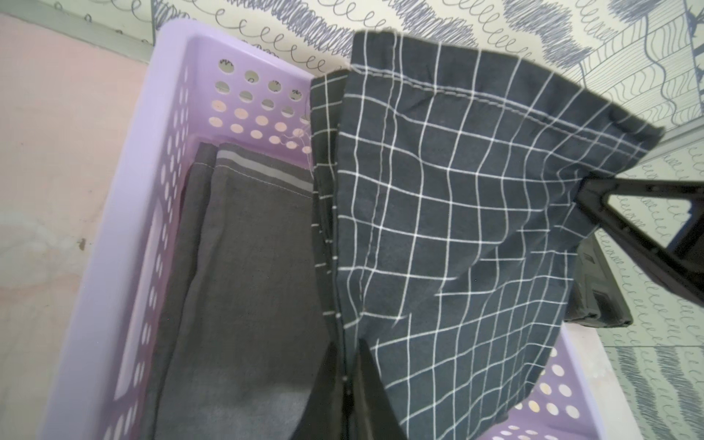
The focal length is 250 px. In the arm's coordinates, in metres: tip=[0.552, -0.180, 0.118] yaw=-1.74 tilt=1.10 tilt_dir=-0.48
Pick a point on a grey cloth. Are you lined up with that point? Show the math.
Grey cloth: at (236, 286)
Going straight down, the gripper lands at: (291, 361)
Offset right in the image ≈ -0.037 m
Offset up in the image ≈ 0.034 m
Image right, in the arm's axes = (cos(yaw), sin(yaw)) = (cos(-1.74), sin(-1.74)) = (-0.168, -0.986)
Image up, in the arm's axes = (-sin(yaw), cos(yaw)) = (0.986, -0.168)
Move = offset right × image right + offset up × image up = -0.037 × (-0.168, -0.986) + 0.034 × (0.986, -0.168) = (0.040, 0.031) m
New position = tip + move = (0.552, -0.180) + (0.040, 0.031) = (0.592, -0.149) m
Distance to move = √(0.040² + 0.031²) = 0.051 m
Lined up (within 0.02 m)? 0.051 ≥ 0.02, so no
